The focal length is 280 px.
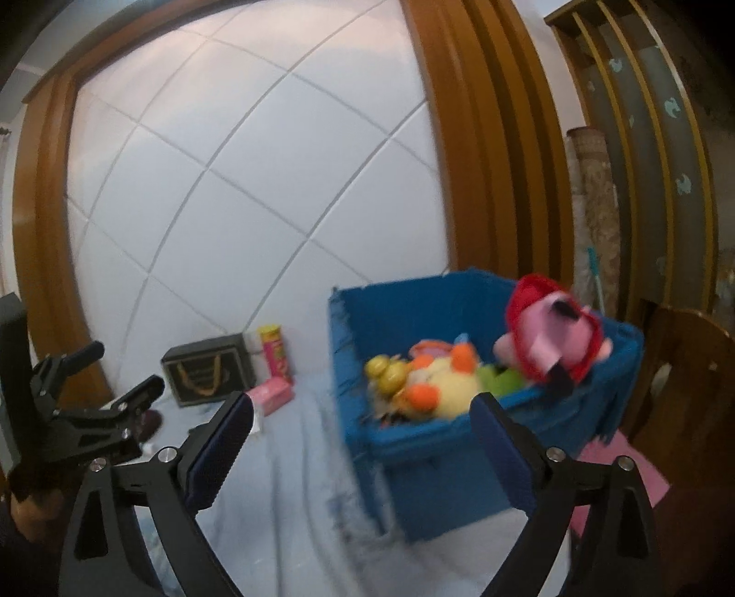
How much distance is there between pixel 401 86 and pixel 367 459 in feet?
3.35

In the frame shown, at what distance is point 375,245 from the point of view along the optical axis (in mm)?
870

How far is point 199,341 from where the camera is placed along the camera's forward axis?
825mm

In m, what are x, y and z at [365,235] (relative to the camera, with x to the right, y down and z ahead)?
(0.010, -0.240, 0.857)

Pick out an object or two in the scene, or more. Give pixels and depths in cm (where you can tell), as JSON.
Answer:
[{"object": "wooden chair", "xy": [680, 377]}, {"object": "red dress", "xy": [551, 335], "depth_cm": 22.1}, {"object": "pink box", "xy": [271, 397], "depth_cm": 72.1}, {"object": "blue plastic crate", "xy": [441, 436], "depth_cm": 21.7}]

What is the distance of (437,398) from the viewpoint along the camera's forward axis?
332mm

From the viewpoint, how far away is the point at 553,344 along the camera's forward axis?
218 mm

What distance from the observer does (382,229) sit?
0.86 metres

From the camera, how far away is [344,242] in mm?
855

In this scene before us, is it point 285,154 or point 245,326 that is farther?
point 245,326

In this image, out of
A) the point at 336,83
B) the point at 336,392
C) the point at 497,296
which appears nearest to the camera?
the point at 336,392

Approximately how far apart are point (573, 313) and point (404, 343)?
0.61 meters

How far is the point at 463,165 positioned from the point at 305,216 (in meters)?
0.50

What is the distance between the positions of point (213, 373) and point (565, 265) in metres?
1.23

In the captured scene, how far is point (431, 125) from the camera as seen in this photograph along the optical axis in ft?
2.50

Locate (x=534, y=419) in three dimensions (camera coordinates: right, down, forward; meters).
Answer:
(0.174, 0.107, 0.234)

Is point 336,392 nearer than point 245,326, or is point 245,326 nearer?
point 336,392

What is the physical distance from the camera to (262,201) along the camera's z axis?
786 mm
